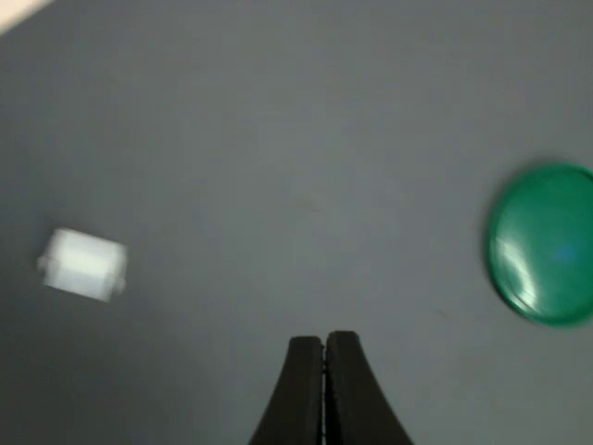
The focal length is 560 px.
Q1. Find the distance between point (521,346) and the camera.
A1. ~314 millimeters.

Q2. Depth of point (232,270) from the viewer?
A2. ~268 millimeters.

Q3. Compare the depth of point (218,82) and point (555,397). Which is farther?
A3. Point (555,397).

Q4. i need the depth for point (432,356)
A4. ~300 millimeters.

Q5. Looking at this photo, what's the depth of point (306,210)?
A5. ~276 millimeters.

